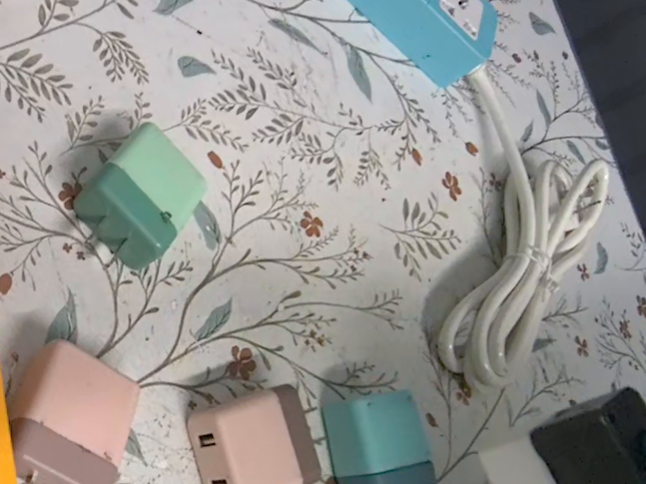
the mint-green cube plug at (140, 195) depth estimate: 27.1 centimetres
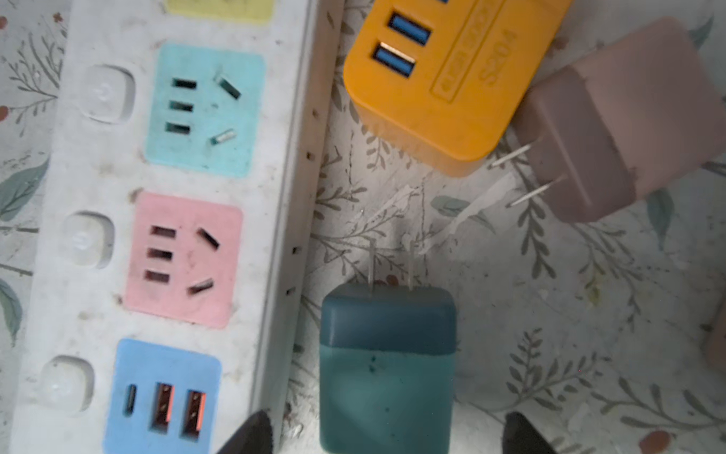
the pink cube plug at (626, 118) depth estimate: 9.5 centimetres
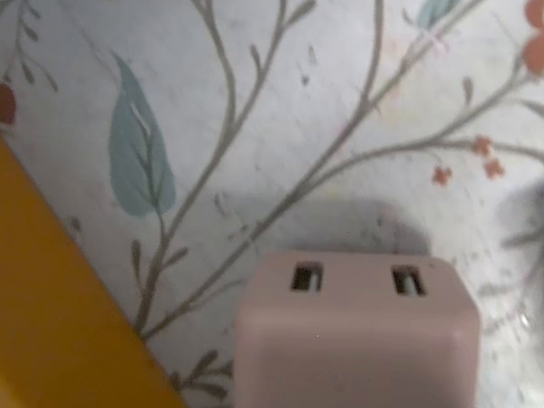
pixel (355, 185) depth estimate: 9.1 centimetres
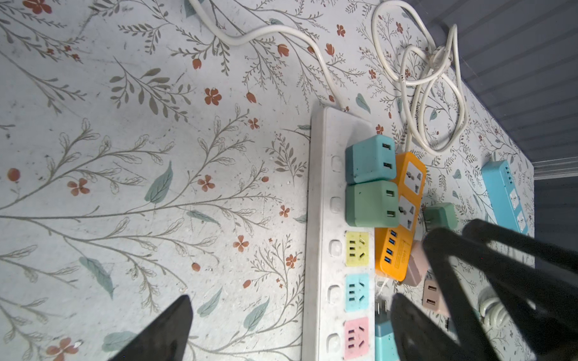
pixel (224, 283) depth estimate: 19.5 centimetres
